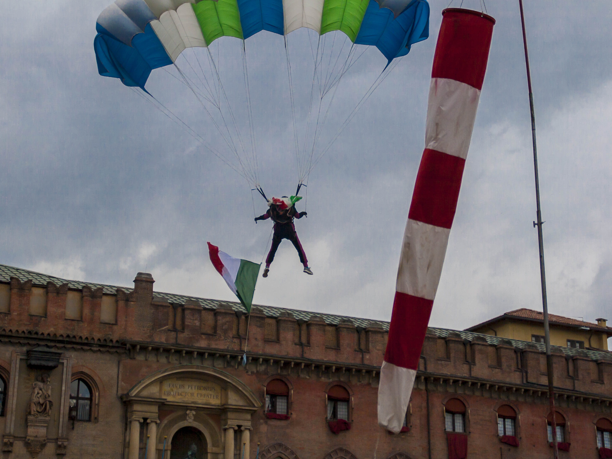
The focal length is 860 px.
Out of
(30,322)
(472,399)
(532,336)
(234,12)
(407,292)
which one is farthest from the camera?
(532,336)

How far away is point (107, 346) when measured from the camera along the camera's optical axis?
3113 centimetres

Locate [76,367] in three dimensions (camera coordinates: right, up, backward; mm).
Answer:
(-8142, -4910, -30393)

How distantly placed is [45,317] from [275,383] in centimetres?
925

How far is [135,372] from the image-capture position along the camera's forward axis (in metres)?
31.4

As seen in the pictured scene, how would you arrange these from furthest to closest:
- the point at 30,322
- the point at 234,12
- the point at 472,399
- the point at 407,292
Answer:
1. the point at 472,399
2. the point at 30,322
3. the point at 234,12
4. the point at 407,292

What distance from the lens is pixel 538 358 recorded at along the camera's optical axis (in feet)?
132

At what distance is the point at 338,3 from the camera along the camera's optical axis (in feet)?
81.6

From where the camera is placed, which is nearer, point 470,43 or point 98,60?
point 470,43

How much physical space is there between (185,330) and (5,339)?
6.56 meters

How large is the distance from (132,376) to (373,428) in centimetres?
1036

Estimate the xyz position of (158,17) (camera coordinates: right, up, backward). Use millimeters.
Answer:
(-4180, 6032, -24360)

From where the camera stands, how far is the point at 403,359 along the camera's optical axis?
34.7 feet

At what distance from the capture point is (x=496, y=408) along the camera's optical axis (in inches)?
1514

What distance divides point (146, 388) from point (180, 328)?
2.73 meters

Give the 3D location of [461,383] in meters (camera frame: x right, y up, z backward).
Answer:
(6.81, -6.74, -37.70)

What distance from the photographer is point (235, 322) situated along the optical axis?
33.7m

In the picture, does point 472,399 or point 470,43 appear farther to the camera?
point 472,399

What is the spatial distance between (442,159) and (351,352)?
25.9m

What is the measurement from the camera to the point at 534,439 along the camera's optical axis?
3901cm

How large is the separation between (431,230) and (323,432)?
984 inches

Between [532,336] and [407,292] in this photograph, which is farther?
[532,336]

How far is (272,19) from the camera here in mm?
24941
